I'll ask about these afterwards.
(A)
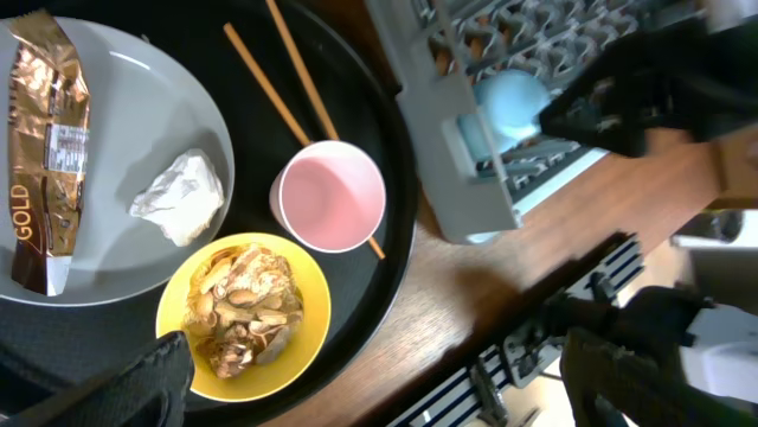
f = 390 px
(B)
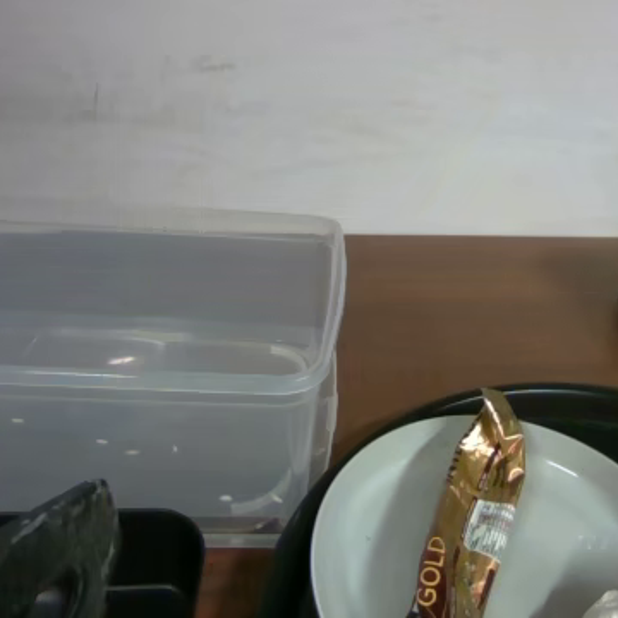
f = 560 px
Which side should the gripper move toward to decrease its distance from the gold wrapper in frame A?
Left.
